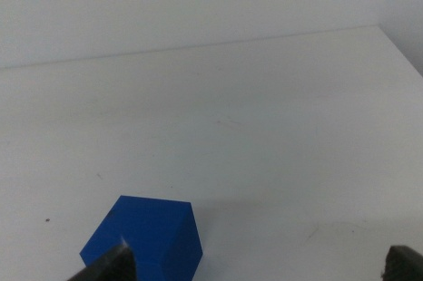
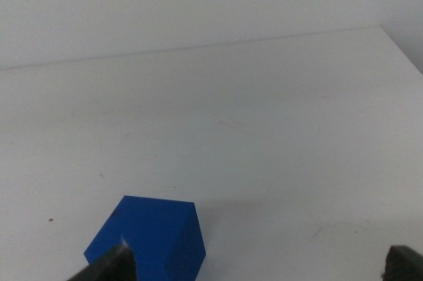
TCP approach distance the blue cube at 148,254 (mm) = 93
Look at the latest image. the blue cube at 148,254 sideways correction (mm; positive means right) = -55
